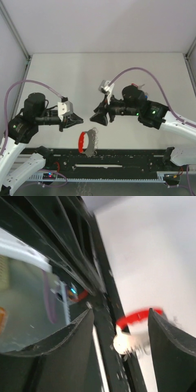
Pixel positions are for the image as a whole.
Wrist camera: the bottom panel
Tell me which of point 139,222 and point 106,326 sits nearer to the lens. Point 106,326 is closer to the camera.
Do you think point 63,312 or point 140,342 is closer to the camera? It's point 140,342.
Determine whether point 178,287 is located at a distance greater than 80 centimetres from the camera. Return a boolean. false
